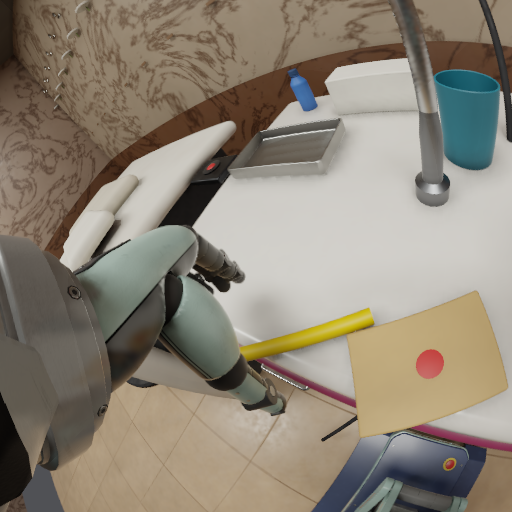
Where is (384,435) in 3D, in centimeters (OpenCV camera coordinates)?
(45.7, 63.8, 59.9)

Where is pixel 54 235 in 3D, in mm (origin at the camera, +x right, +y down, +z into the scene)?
(-2229, -227, 1997)

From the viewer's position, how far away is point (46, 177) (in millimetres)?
1802

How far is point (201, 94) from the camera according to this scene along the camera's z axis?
1.042m

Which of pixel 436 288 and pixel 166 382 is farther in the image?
pixel 166 382

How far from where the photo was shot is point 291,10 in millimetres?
501

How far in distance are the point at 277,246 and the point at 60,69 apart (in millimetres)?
2471

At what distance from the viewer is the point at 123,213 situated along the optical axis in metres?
0.663

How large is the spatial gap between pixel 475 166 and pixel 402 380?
29.3 cm

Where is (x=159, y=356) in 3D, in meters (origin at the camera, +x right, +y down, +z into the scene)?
(-0.278, 0.289, 0.613)

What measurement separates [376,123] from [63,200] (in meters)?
2.900

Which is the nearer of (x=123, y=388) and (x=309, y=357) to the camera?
(x=309, y=357)

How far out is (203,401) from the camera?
3.846 ft

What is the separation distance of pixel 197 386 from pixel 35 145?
2.853m

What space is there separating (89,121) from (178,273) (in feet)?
8.876

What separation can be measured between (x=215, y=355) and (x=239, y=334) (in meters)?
0.201

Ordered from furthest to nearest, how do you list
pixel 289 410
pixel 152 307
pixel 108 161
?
pixel 108 161
pixel 289 410
pixel 152 307

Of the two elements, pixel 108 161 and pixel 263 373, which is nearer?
pixel 263 373

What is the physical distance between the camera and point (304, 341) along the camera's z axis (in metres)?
0.220

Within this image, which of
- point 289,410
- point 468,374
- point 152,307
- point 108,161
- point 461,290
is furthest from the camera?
point 108,161

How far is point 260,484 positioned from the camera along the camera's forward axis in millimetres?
761

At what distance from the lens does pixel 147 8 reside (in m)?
0.597

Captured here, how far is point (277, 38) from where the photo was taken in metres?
0.628
